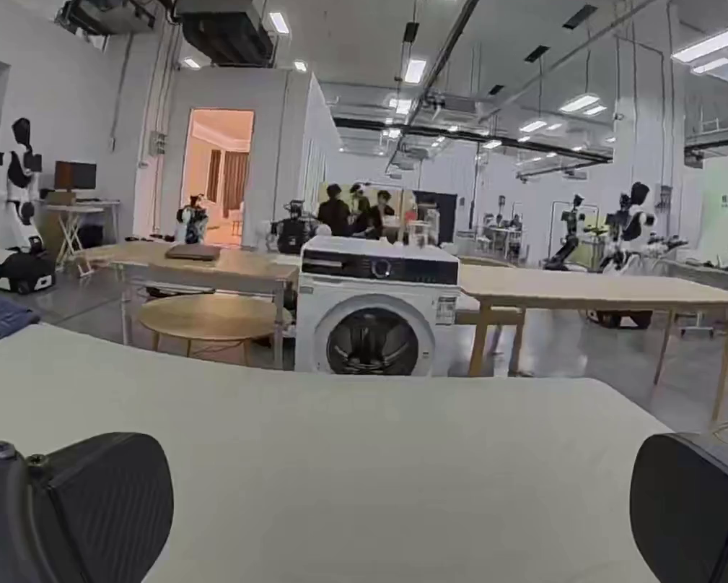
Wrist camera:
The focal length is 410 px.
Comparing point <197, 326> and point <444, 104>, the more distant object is point <444, 104>.
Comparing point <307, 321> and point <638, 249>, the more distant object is point <638, 249>.
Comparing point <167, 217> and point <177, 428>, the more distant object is point <167, 217>.
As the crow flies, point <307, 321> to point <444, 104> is 732 centimetres.
